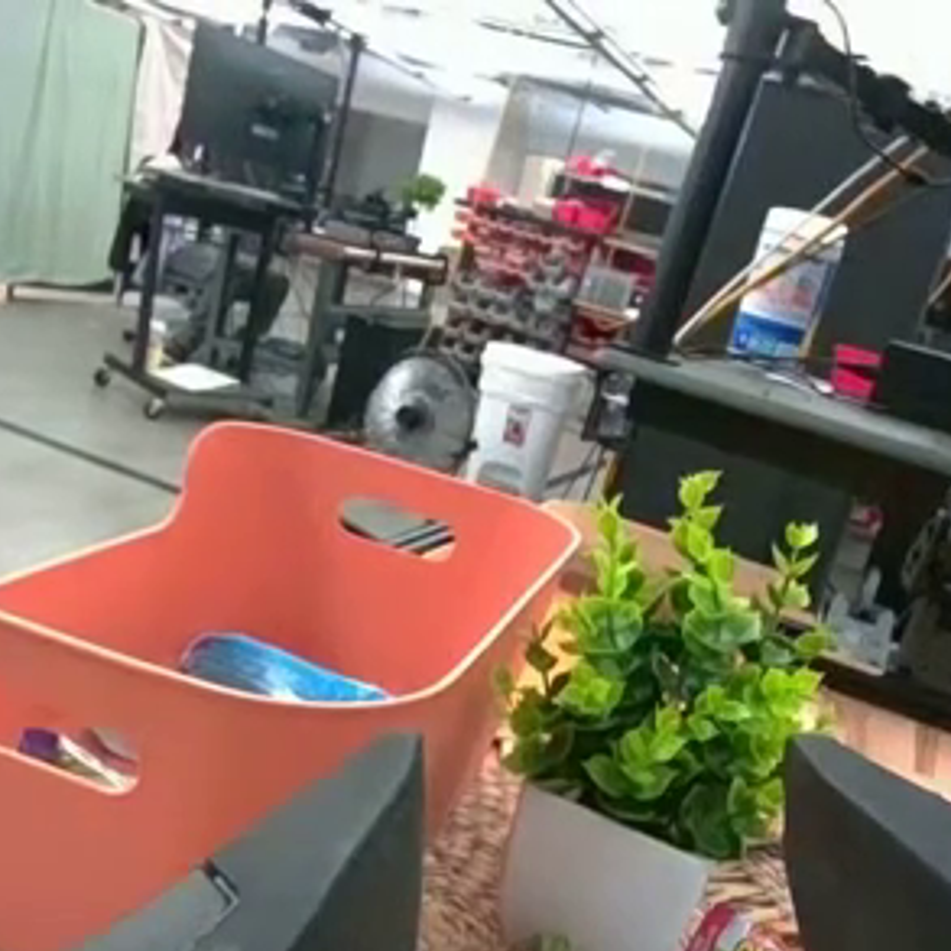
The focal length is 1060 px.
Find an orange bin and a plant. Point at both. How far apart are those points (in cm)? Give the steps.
Orange bin: pixel (21, 855), depth ≈ 29.9 cm
Plant: pixel (654, 728), depth ≈ 31.5 cm
Offset across the image ≈ 18.6 cm
Depth offset = 31.5 - 29.9 = 1.6 cm
Straight-line distance = sqrt(offset across the image^2 + depth offset^2) = sqrt(18.6^2 + 1.6^2) = 18.7 cm
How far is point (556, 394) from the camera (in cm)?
327.2
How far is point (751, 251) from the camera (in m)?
1.323
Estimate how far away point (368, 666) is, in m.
0.524
